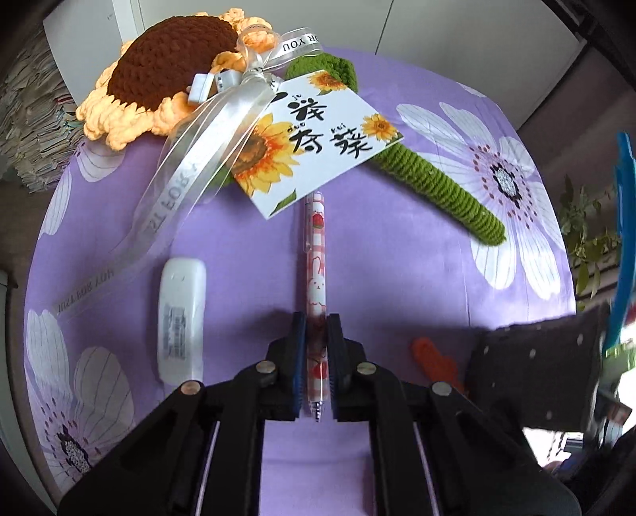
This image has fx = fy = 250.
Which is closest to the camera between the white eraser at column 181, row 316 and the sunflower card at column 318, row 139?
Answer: white eraser
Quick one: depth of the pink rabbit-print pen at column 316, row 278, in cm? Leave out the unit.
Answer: 13.1
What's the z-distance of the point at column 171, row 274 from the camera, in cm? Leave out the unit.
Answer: 10.8
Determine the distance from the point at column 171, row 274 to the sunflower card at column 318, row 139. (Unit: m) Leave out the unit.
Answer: 0.113
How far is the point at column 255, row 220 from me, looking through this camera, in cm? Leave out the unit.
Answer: 14.4
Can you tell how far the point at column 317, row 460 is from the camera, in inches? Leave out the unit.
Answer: 4.0
